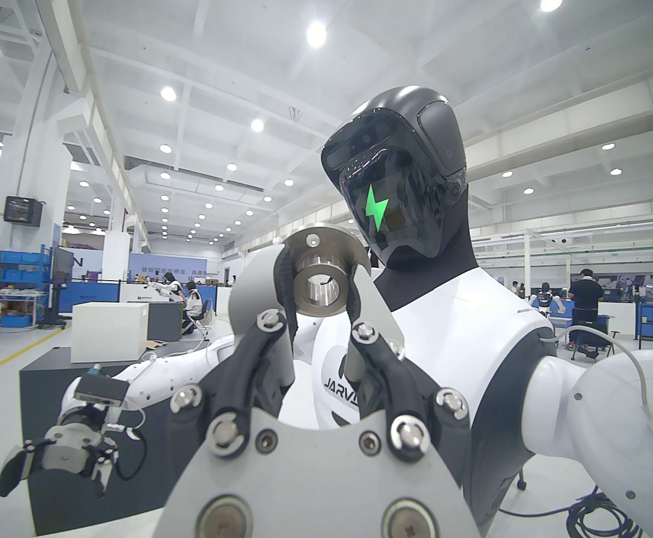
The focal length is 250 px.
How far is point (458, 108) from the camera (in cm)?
439.4
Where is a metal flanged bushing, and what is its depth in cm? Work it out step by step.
Position in the image: (325, 254)
Edge pixels: (321, 223), (338, 313)
Span in the image = √((338 - 321)² + (313 - 223)²) = 92 px
Real span ≈ 5.2 cm
Distance from the camera = focal length × real span / span in the image = 250 × 5.2 / 92 = 14.1 cm
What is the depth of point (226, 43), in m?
3.36
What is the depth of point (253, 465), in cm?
5.4
